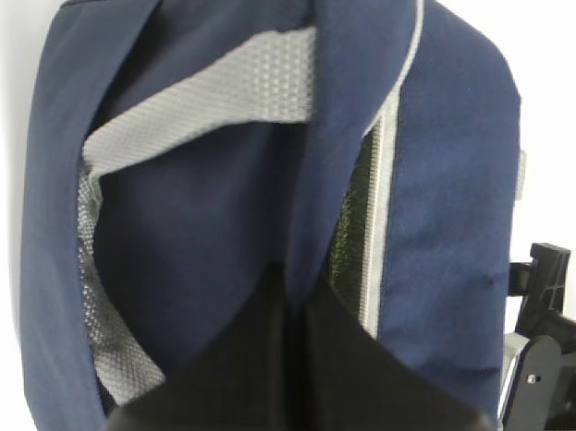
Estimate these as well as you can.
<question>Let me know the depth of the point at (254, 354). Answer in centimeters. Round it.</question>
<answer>The point at (254, 354) sits about 8 centimeters away.</answer>
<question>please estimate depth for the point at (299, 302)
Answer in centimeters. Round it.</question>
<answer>Somewhere near 10 centimeters.</answer>
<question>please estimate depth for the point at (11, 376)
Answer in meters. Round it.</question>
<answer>0.30 meters.</answer>
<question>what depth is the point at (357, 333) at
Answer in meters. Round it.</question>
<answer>It's 0.08 meters away.</answer>
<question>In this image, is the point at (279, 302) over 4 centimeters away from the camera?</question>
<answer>yes</answer>
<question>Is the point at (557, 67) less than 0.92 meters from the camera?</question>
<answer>yes</answer>
